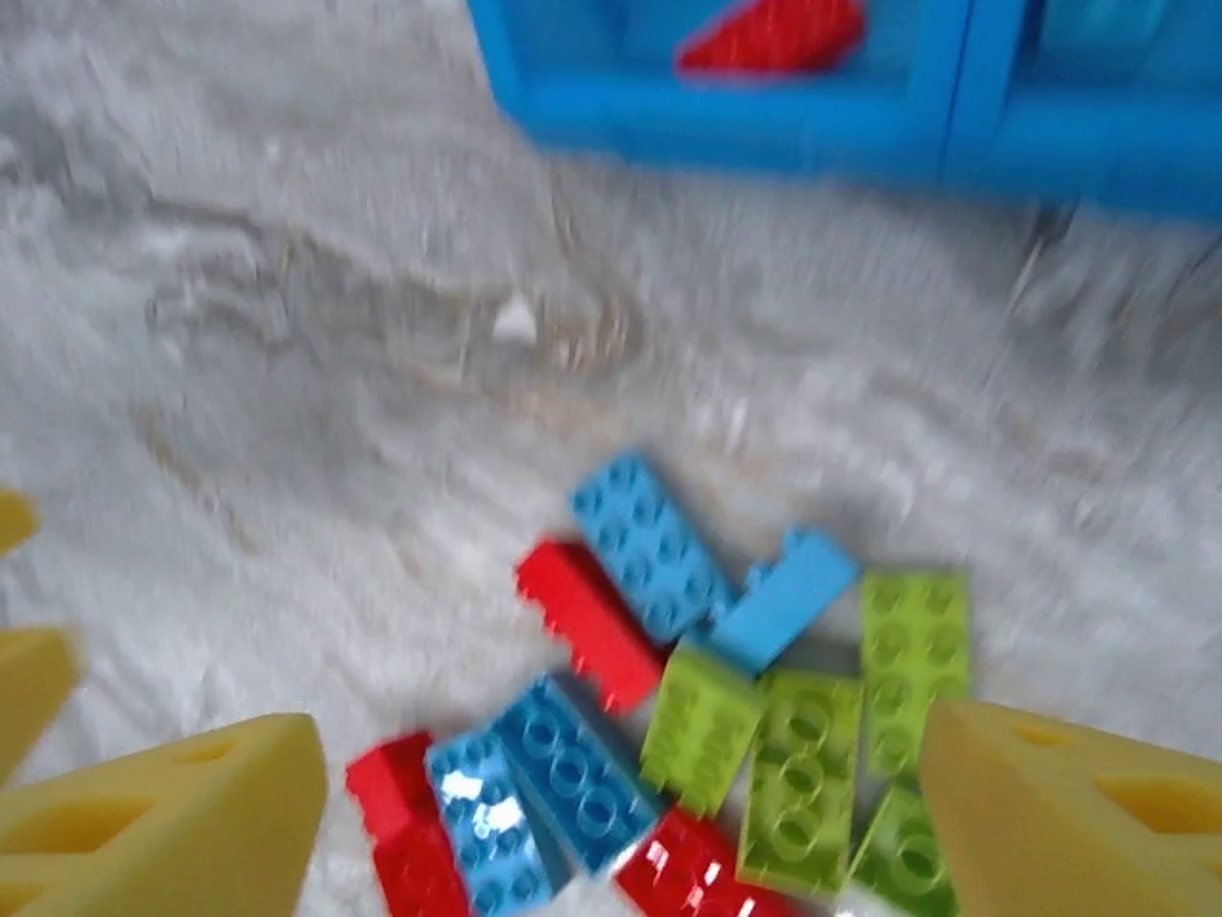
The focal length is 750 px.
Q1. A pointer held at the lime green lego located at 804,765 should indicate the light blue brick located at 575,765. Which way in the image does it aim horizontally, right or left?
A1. left

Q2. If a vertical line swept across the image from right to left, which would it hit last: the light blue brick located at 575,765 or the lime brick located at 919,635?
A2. the light blue brick

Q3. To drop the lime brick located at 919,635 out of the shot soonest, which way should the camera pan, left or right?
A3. left

